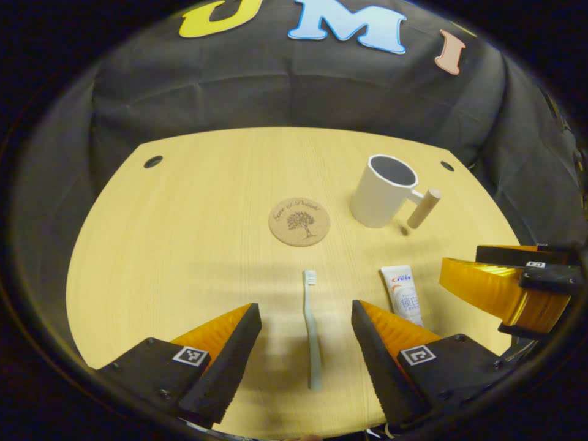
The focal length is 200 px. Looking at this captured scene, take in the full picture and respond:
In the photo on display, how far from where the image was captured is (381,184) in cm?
23.4

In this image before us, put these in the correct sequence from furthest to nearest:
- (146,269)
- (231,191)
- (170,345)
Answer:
(231,191) > (146,269) > (170,345)

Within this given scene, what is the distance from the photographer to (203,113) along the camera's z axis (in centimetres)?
56.3

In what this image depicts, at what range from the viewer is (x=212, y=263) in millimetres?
248

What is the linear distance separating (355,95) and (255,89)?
341 millimetres

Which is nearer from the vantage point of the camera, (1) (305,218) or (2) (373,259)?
(2) (373,259)

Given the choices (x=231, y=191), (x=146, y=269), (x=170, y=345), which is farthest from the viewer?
(x=231, y=191)

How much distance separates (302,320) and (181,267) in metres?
0.184

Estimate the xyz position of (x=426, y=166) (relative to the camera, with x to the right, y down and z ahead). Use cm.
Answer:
(38.5, -18.3, 45.1)

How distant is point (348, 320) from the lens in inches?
8.03

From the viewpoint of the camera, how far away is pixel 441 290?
0.725 feet

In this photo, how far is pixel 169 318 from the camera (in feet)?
0.615

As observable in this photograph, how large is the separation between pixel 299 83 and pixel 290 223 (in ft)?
1.842

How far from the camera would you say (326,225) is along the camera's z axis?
29.5 cm

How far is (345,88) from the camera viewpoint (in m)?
0.484

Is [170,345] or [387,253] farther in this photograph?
[387,253]

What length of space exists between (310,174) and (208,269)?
0.906 ft

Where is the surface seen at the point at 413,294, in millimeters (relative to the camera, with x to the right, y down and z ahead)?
(154, 111, 201)

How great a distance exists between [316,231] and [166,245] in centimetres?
24.0

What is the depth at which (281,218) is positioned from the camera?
0.978ft

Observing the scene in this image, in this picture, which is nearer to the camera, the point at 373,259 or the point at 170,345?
the point at 170,345

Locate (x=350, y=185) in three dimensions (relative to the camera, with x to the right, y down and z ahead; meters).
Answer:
(0.111, -0.078, 0.364)

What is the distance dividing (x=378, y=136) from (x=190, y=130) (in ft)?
2.291
